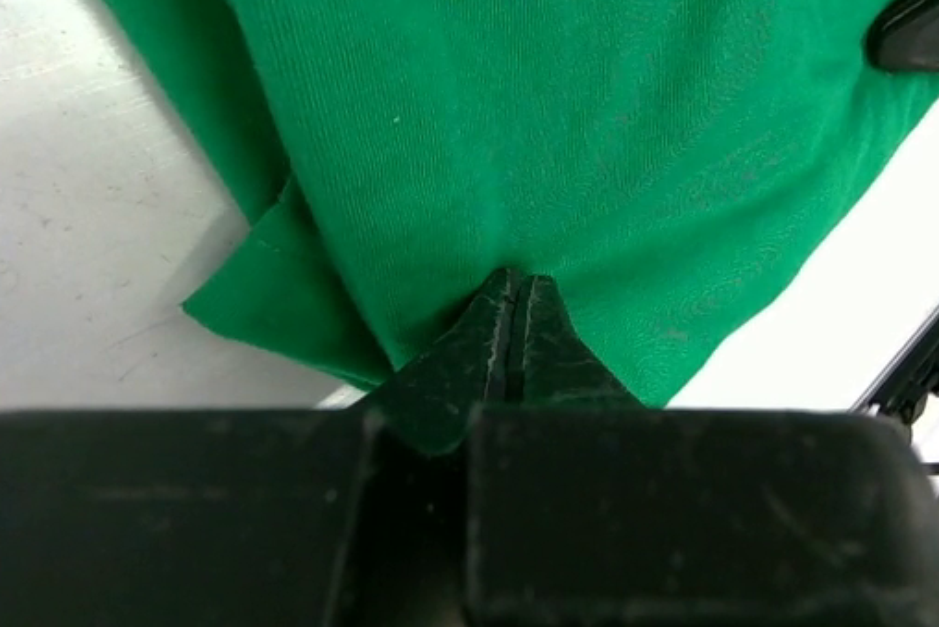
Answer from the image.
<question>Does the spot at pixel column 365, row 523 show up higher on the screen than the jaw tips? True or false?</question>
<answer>False</answer>
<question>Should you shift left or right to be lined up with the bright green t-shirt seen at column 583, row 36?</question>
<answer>Right</answer>
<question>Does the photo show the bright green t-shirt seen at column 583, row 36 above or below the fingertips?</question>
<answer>Above</answer>
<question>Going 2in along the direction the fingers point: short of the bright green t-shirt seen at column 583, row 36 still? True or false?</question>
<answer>False</answer>
